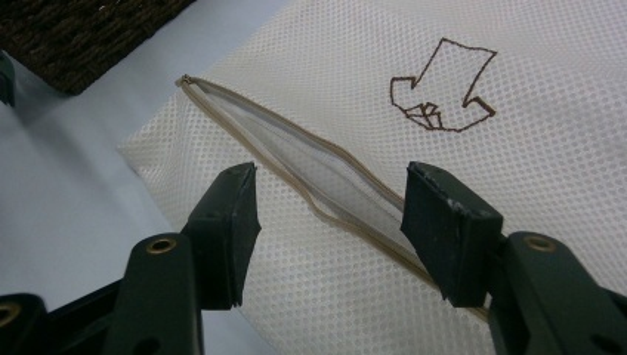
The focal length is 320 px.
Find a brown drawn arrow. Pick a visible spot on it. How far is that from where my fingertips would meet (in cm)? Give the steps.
Where the fingertips would meet: pixel (338, 196), depth ≈ 11.2 cm
Brown drawn arrow: pixel (442, 88), depth ≈ 19.1 cm
Ahead = object depth − fingertip depth = 19.1 − 11.2 = 7.9 cm
Right of the fingertips ≈ 6.9 cm
Down from the fingertips ≈ -6.0 cm
Total distance = √(ahead² + right² + down²) = √(7.9² + 6.9² + (-6.0)²) = 12.1 cm
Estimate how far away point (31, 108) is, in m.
0.27
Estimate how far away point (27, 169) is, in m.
0.24
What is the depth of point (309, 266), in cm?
15.7
